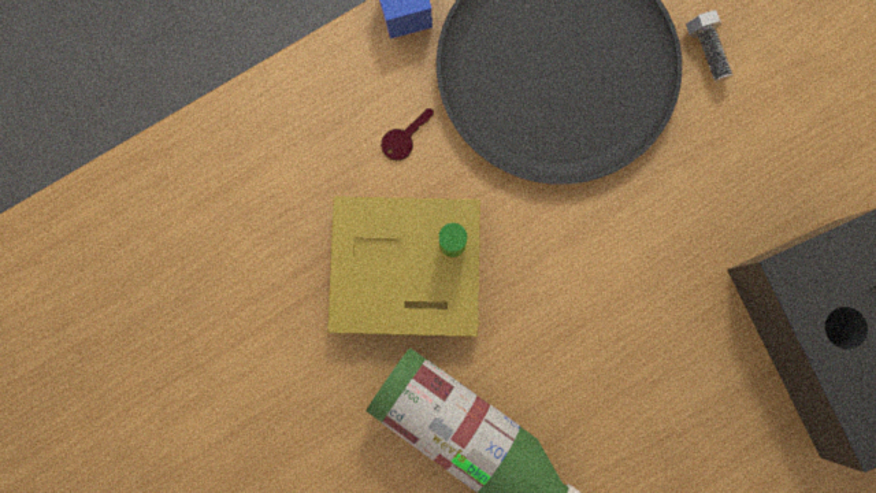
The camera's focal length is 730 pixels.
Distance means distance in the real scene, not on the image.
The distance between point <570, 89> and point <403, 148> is 148 mm.
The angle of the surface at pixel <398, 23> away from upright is 1 deg.
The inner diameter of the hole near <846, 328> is 31 mm.
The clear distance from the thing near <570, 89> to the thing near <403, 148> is 12 mm.
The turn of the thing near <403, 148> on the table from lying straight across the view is 54 deg.
